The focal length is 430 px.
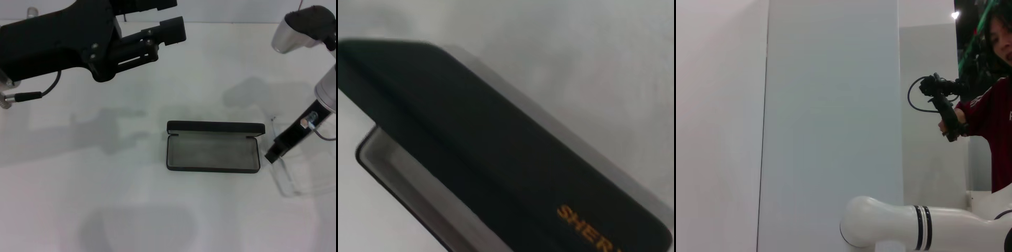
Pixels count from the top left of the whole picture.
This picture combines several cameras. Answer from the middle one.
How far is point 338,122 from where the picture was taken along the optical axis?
298 mm

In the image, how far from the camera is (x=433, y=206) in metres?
0.257

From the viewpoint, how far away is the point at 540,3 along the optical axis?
0.867 feet

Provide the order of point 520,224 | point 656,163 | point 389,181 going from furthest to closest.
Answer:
point 389,181
point 656,163
point 520,224

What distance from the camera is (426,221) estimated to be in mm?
256

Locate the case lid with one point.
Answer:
(508,185)

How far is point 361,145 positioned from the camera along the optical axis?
0.283 m

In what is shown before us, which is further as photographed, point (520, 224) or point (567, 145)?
point (567, 145)

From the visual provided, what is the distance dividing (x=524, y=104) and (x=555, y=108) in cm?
1.8

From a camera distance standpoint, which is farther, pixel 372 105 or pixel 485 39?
pixel 485 39

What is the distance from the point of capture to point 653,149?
0.728 ft

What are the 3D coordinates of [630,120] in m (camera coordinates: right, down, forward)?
(0.066, -0.003, 0.229)

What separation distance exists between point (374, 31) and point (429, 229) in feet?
0.467

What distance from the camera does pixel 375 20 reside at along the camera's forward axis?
1.012 feet

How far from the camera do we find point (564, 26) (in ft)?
0.835

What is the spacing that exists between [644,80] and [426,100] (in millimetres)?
115

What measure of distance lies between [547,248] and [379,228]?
0.151 meters

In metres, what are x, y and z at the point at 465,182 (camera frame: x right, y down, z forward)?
(-0.016, 0.021, 0.166)
